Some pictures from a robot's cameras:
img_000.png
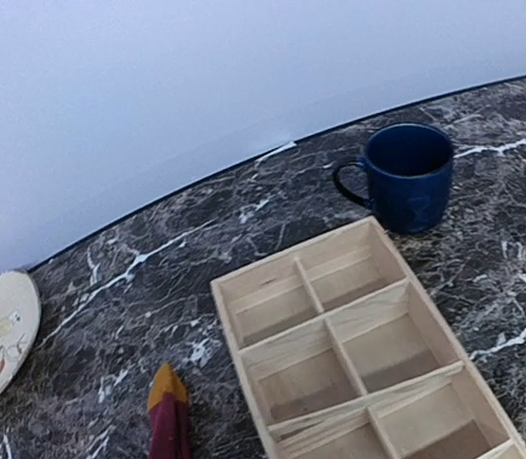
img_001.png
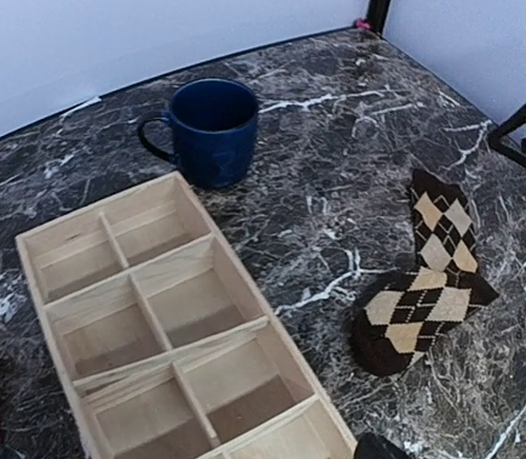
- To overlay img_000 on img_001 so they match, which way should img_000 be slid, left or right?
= left
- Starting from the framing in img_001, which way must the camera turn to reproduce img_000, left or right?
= left
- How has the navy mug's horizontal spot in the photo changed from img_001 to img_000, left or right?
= right
